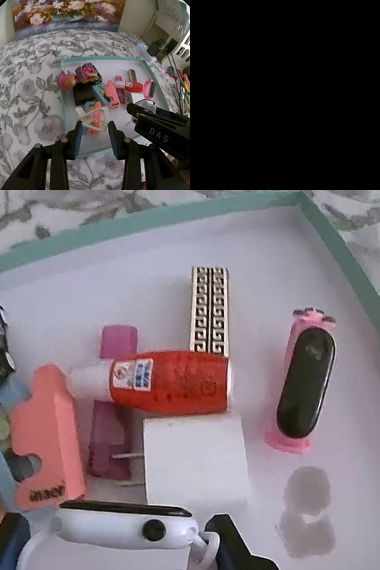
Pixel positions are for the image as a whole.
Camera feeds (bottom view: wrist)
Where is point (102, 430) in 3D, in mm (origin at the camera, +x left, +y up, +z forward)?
(41, -24, 180)

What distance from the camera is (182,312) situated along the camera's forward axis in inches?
8.66

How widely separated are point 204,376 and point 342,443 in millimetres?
82

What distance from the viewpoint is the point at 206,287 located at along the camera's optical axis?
20.9cm

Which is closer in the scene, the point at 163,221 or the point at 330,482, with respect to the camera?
the point at 330,482

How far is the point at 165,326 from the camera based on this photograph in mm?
216

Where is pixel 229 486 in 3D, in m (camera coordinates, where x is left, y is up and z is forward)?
(-0.017, -0.042, 0.153)

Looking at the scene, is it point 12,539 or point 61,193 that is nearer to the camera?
point 12,539

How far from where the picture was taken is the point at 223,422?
0.16 m

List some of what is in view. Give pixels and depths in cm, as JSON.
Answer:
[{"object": "red glue bottle", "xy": [168, 380], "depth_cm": 16.3}, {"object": "black tracker", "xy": [304, 383], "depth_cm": 14.9}, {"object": "white smartwatch", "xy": [105, 524], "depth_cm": 9.0}, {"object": "white block", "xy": [194, 461], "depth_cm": 15.6}]

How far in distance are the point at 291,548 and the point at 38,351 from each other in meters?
0.17

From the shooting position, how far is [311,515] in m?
0.17

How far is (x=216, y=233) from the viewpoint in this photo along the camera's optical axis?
24.3cm

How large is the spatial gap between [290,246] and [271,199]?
0.03m

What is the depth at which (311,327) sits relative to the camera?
15.4 centimetres

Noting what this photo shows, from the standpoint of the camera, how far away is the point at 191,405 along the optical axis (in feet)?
0.53

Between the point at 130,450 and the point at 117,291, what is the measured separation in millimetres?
99

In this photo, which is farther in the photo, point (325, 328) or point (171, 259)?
point (171, 259)
